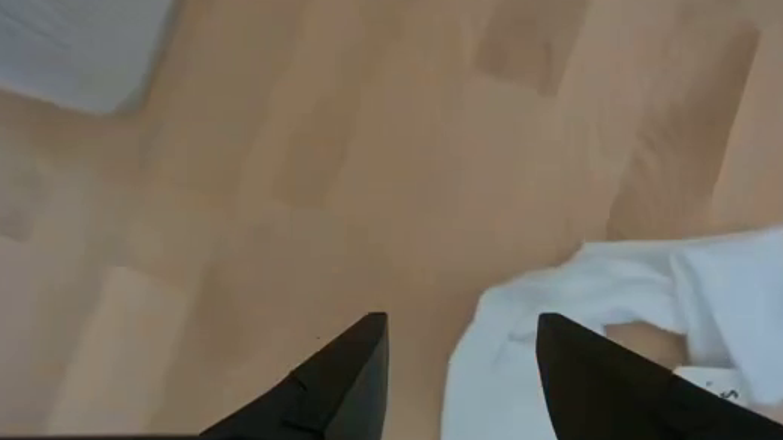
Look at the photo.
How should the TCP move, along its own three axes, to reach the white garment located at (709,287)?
12.1 cm to the right / 3.4 cm down / 10.7 cm forward
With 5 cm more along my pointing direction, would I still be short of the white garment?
yes
